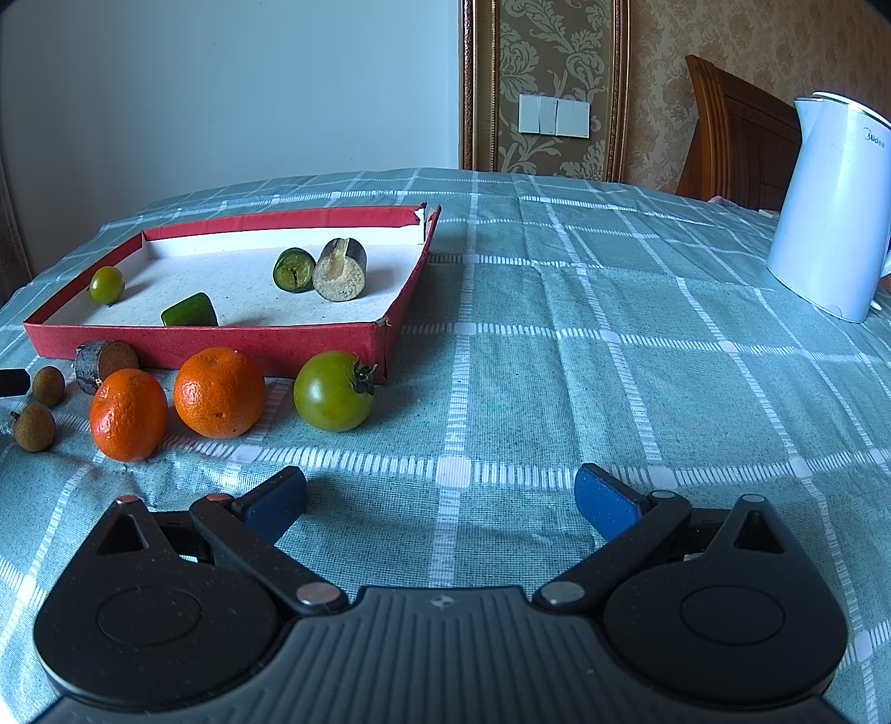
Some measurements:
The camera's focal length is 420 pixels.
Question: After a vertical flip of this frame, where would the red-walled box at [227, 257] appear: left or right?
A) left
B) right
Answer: A

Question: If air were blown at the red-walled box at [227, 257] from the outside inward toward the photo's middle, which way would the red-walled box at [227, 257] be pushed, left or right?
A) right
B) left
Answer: A

